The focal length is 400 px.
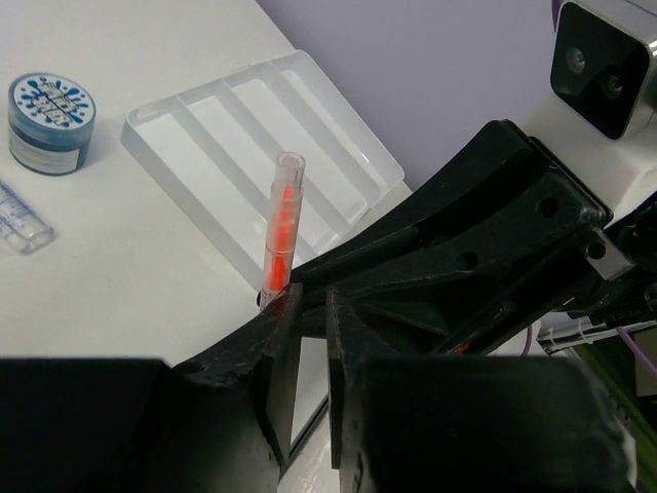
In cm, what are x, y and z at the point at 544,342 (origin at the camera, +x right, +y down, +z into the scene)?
(41.5, 17.7, 76.8)

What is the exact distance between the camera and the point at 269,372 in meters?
0.082

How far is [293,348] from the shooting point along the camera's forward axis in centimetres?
12.8

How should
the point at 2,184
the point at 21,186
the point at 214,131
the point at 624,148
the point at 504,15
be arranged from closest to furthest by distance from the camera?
the point at 624,148
the point at 2,184
the point at 21,186
the point at 214,131
the point at 504,15

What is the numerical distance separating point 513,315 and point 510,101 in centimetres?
55.2

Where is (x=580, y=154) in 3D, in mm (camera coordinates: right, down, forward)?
(99, -37, 157)

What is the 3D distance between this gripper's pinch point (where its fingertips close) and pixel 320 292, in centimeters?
1.2

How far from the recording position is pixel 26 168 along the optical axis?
37.6 centimetres

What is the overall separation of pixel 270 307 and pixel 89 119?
338 mm

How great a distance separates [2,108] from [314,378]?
0.418 m

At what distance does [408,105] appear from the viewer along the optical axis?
705 mm

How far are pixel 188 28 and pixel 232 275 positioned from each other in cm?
38.7

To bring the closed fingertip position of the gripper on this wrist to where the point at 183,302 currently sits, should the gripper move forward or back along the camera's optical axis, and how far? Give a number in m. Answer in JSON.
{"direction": "forward", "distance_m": 0.260}

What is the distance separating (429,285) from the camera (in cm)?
17.2

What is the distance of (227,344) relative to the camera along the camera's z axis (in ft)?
0.294

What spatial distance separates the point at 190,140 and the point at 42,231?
20.8 cm

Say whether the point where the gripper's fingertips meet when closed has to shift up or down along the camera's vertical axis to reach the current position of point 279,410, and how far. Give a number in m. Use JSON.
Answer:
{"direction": "down", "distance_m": 0.023}

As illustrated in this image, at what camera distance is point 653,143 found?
0.468 feet

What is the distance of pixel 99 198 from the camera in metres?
0.403

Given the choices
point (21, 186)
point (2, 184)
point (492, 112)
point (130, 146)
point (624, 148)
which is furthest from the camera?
point (492, 112)

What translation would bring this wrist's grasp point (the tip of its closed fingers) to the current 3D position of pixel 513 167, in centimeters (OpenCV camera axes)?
(8.0, -5.0, 1.1)

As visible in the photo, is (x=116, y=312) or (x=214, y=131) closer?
(x=116, y=312)

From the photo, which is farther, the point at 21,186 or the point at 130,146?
the point at 130,146

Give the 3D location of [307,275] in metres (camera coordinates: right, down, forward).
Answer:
(-0.009, 0.010, 0.164)

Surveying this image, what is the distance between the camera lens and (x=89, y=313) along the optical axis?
0.355m

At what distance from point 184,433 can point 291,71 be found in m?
0.701

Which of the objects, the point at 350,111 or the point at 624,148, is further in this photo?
the point at 350,111
